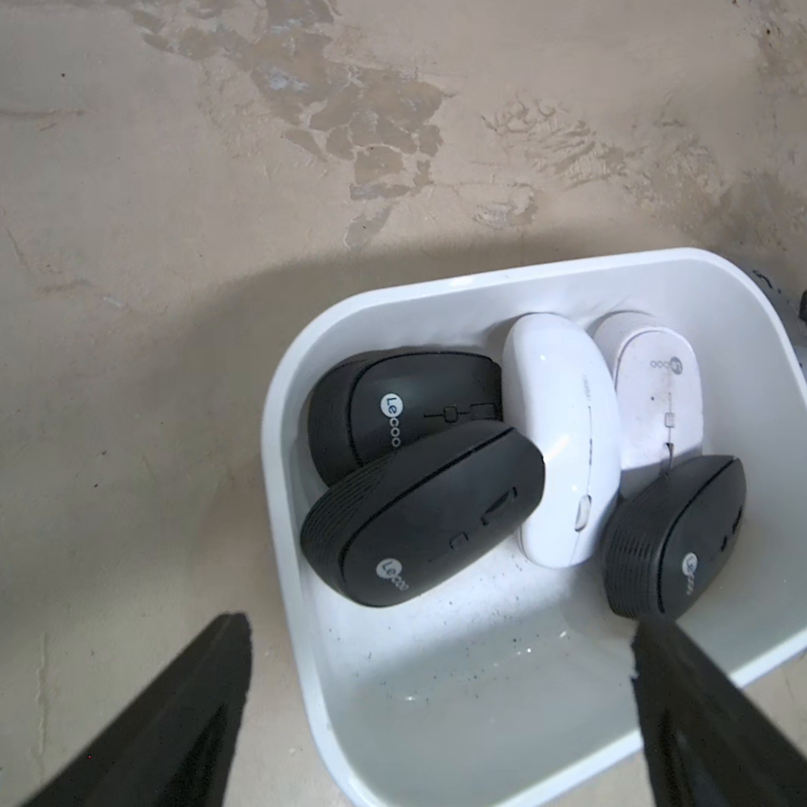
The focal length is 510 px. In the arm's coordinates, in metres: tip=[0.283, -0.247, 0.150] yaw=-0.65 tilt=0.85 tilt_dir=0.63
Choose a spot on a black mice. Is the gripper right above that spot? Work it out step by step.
Black mice: pixel (421, 517)
Going straight down, the gripper lands at: (368, 595)
Gap right in the picture: about 0.014 m
Gap up in the picture: about 0.024 m
Picture right, in the arm's axes = (cos(yaw), sin(yaw)) = (cos(-0.65), sin(-0.65)) = (0.796, -0.605)
Picture up, in the arm's axes = (-sin(yaw), cos(yaw)) = (0.605, 0.796)
Move = gap right * picture right + gap up * picture up = 0.014 * (0.796, -0.605) + 0.024 * (0.605, 0.796) = (0.026, 0.011) m
New position = tip + move = (0.283, -0.247) + (0.026, 0.011) = (0.309, -0.236) m
Distance to move = sqrt(0.026^2 + 0.011^2) = 0.028 m
Lined up (within 0.02 m)? 0.028 >= 0.02, so no
